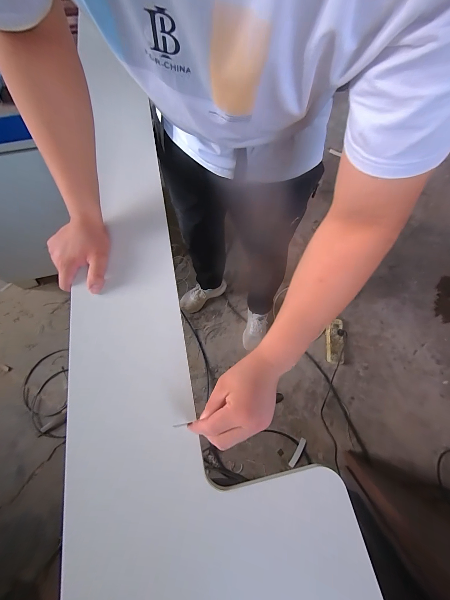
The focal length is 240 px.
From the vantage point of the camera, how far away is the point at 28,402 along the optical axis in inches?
44.60

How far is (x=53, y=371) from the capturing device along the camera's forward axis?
1.19 meters

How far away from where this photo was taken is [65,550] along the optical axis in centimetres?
29.8

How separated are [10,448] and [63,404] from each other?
254 mm

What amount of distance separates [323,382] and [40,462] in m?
1.32

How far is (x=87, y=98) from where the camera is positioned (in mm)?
369

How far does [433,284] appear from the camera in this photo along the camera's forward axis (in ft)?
4.54

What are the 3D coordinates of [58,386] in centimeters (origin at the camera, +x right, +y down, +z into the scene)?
(-80.0, 41.7, 117.1)

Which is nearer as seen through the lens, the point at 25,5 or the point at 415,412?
the point at 25,5

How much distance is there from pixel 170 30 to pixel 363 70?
0.17 metres

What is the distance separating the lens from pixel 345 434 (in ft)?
3.60

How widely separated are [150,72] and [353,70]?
0.21m

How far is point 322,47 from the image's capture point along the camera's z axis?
185 mm

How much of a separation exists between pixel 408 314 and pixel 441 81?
1.44m

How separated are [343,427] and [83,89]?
4.550ft

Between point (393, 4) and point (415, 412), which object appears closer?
point (393, 4)

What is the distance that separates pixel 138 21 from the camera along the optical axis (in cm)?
21.4

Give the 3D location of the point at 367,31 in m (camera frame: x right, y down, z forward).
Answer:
(0.102, -0.191, 0.173)

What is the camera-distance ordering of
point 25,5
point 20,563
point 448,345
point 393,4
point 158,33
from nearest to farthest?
point 393,4 < point 158,33 < point 25,5 < point 20,563 < point 448,345

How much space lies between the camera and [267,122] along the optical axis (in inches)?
11.37

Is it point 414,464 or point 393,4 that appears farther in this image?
point 414,464

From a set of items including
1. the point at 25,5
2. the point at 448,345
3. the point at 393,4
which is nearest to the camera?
the point at 393,4

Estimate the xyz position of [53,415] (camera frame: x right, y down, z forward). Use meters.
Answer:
(-0.790, 0.532, 1.117)
